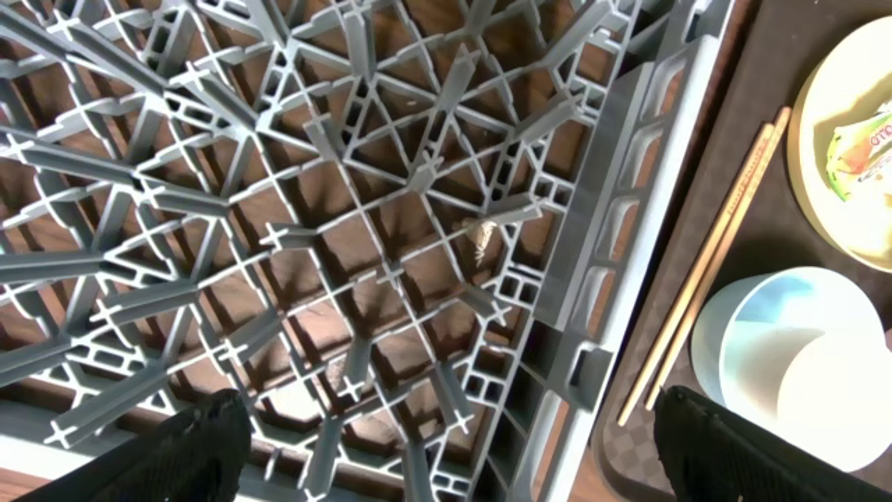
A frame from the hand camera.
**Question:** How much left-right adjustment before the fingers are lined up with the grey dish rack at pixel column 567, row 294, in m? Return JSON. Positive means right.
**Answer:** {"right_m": 0.068}

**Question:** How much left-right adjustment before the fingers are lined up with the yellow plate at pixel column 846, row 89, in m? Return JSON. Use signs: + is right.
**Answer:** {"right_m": 0.290}

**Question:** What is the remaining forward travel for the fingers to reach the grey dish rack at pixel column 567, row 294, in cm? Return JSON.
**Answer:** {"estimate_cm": 15.2}

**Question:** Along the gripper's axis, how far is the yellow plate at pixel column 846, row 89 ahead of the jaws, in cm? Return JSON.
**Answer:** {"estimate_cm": 27.6}

